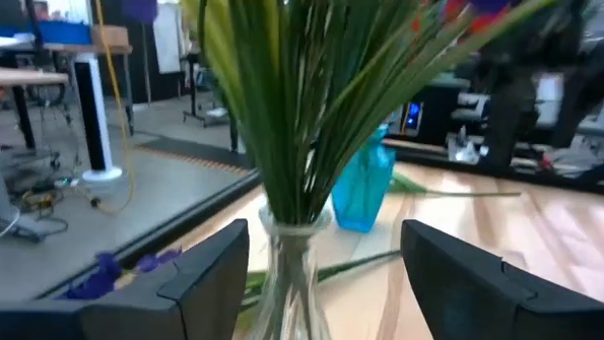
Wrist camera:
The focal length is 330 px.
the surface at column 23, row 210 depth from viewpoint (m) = 2.06
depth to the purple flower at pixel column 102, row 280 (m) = 0.21
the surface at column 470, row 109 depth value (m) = 0.92
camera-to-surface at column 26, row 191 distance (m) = 2.29
